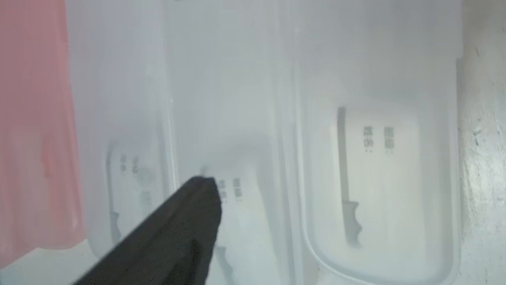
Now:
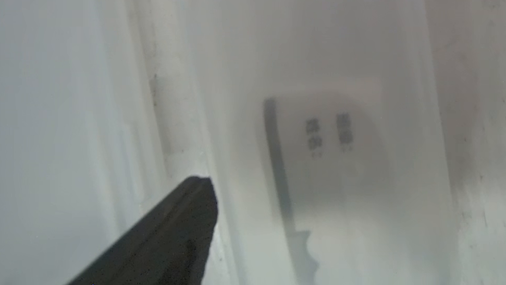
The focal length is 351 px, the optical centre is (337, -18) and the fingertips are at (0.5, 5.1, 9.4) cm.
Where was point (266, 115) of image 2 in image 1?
[338, 118]
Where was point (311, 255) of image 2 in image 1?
[357, 220]
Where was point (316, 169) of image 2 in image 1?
[367, 161]
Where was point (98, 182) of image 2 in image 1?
[266, 111]
